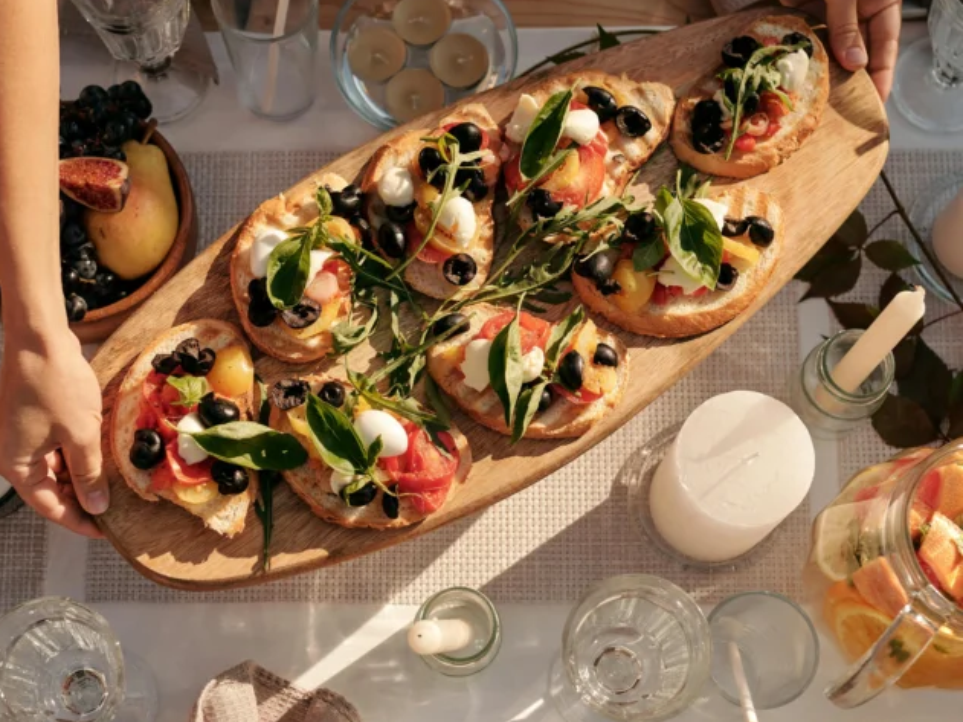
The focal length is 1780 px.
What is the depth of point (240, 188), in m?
1.168
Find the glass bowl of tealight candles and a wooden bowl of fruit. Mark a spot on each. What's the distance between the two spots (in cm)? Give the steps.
Glass bowl of tealight candles: pixel (420, 41), depth ~ 115.9 cm
Wooden bowl of fruit: pixel (98, 211), depth ~ 106.0 cm
Gap in the image plane ~ 22.7 cm
Depth gap = 115.9 - 106.0 = 9.9 cm
Distance = sqrt(gap in the image plane**2 + depth gap**2) = sqrt(22.7**2 + 9.9**2) = 24.8 cm
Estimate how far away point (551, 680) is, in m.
1.080
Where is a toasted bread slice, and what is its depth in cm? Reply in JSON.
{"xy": [128, 412], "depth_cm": 102.1}
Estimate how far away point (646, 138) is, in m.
1.076
